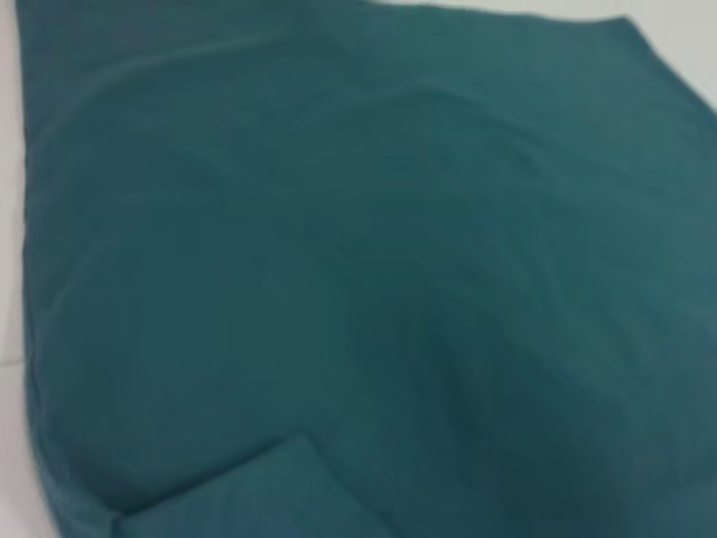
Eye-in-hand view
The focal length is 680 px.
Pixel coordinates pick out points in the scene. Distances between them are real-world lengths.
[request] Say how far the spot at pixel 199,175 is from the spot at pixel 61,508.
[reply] 18.8 cm
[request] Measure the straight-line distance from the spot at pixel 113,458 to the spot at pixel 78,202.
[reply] 14.1 cm
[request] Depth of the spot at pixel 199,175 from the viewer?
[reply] 36.7 cm
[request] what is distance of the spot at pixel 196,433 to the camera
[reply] 26.5 cm
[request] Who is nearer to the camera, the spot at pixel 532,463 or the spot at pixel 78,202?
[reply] The spot at pixel 532,463
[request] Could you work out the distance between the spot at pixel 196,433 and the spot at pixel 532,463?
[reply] 13.9 cm
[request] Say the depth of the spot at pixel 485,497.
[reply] 27.3 cm
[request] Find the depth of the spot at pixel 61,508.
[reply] 23.6 cm
